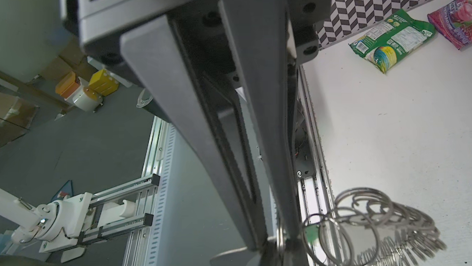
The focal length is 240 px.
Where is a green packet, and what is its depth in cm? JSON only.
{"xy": [399, 34], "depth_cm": 59.6}
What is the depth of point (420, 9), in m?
0.624
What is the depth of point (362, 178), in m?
0.489
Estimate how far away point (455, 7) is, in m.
0.562
